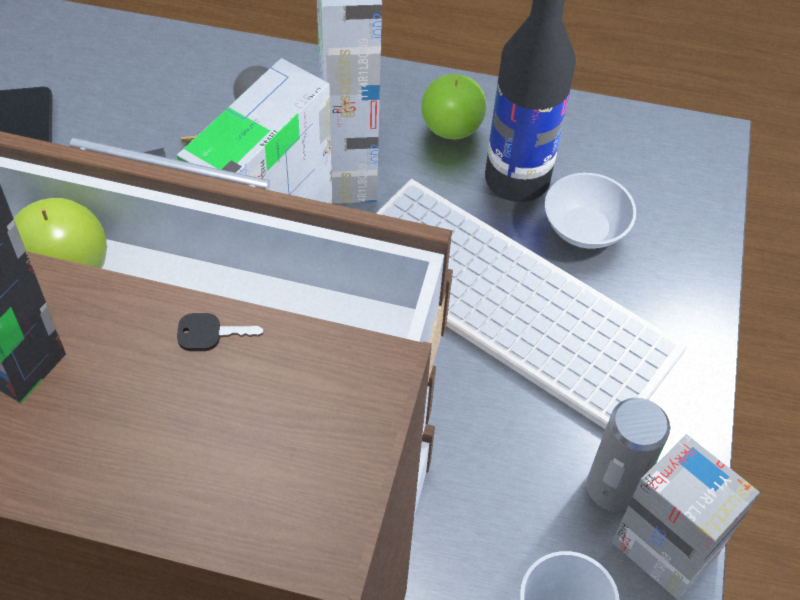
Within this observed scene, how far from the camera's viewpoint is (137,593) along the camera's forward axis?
697 millimetres

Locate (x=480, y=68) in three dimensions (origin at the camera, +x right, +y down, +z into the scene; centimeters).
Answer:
(16.5, -47.5, 240.8)

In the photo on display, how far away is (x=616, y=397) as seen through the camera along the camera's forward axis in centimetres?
116.9

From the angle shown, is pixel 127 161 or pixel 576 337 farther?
pixel 576 337

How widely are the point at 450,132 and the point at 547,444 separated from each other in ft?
1.283

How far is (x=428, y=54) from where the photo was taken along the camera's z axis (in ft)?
7.960

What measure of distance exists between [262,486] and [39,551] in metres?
0.138

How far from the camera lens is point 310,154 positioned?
119.2 centimetres

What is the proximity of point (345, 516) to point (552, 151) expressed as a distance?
2.334ft

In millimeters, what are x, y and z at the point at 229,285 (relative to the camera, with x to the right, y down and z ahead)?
(-121, -10, 834)

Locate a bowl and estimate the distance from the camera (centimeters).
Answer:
(590,210), 131.9 centimeters

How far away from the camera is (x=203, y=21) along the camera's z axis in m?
2.460

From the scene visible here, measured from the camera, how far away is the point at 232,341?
713mm

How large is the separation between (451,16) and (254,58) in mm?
1131

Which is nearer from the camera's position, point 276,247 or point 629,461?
point 276,247

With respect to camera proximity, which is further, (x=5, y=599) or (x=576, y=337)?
(x=576, y=337)

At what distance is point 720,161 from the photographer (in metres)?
1.372

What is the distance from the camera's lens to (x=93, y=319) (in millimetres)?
719
